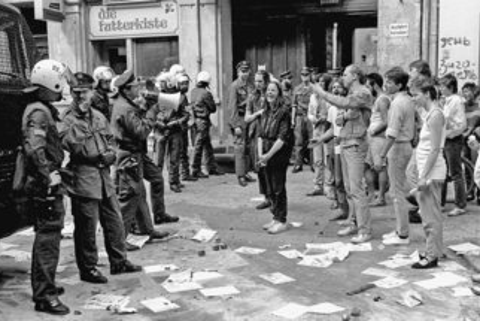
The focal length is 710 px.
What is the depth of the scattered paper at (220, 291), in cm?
635.2
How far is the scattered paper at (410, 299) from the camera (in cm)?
599.2
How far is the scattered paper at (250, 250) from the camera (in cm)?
794.5
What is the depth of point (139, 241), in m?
8.305
